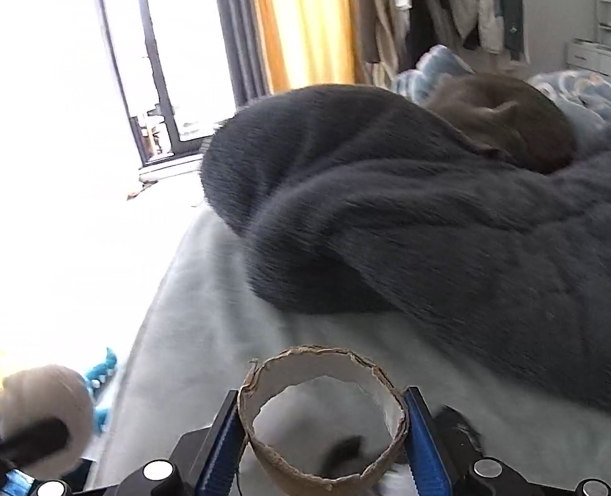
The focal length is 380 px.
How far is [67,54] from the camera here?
1447 millimetres

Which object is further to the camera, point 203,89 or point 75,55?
point 203,89

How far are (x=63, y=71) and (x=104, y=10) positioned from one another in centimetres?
58.6

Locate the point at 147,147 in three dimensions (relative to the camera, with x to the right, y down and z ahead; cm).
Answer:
(-102.9, -68.0, 228.7)

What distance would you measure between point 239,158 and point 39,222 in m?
1.348

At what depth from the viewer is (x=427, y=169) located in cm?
31.5

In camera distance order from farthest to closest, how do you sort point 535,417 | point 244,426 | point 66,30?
point 66,30 → point 535,417 → point 244,426

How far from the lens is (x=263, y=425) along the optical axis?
230 millimetres

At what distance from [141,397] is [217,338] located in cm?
8.3

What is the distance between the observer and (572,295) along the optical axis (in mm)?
212

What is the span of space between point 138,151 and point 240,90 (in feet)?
2.921

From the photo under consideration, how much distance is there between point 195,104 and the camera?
217.0cm

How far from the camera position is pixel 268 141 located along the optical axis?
13.11 inches

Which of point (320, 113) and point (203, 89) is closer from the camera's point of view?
point (320, 113)

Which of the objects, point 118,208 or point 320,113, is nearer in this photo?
point 320,113

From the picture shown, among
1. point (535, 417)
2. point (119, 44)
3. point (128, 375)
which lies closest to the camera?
point (535, 417)

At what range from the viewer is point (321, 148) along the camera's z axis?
323mm

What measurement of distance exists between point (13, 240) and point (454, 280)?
1434 mm

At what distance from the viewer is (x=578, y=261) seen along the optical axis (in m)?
0.227

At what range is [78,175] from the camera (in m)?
1.565

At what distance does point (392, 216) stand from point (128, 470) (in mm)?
253

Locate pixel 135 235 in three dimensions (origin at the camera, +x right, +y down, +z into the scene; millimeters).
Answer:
(-761, -73, 1586)

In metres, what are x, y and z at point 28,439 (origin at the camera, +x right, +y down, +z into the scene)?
(-0.139, 0.088, 0.133)
